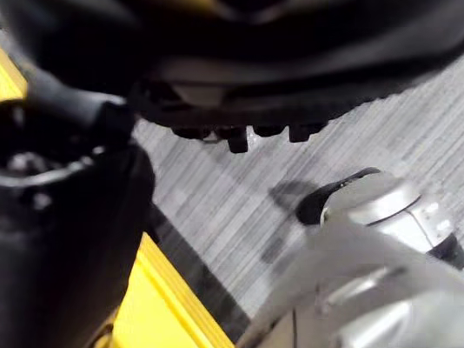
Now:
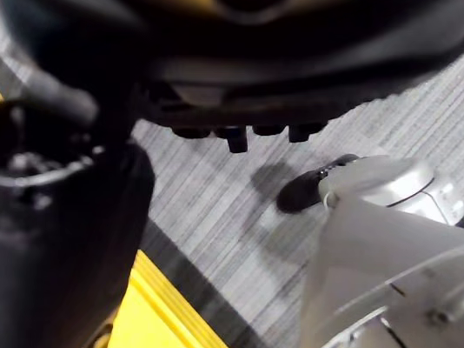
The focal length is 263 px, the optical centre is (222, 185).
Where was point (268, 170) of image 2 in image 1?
[287, 182]
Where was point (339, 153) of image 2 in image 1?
[359, 167]
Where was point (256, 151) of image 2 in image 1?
[276, 164]
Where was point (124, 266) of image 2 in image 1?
on the gripper
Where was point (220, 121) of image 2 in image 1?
on the gripper
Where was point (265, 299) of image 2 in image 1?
hidden
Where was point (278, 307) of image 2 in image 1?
hidden
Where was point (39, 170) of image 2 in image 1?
on the gripper
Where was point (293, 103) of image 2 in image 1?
on the gripper
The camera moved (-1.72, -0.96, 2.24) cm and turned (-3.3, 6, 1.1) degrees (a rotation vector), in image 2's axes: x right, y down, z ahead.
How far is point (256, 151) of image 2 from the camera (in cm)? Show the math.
Same point in image 1: (276, 164)
Lens distortion: small
Corrected for the turn = (276, 164) rotated by (3.3, -6, -1.1) degrees = (247, 148)
Disparity in x = 247 − 256 = -9 px, too small to triangulate
Depth by eye ≈ 61.2 cm
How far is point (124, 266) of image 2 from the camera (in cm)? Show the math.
Same point in image 1: it moves with the camera, so can't triangulate
Depth by eye ≈ 6.3 cm
